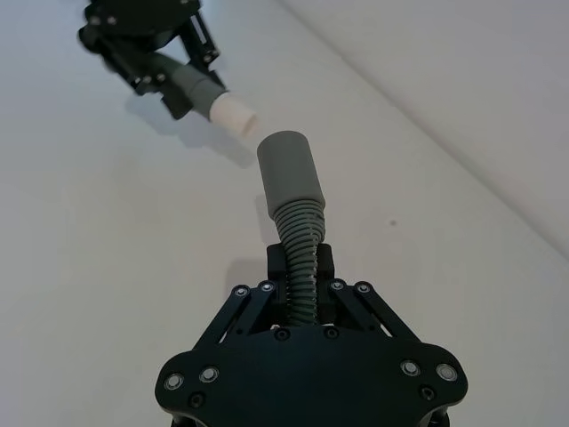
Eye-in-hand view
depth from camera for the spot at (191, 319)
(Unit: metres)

The camera is 0.241 m from the spot at (191, 319).

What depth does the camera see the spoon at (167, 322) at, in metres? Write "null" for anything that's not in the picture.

null

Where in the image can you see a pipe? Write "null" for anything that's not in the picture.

(301, 235)

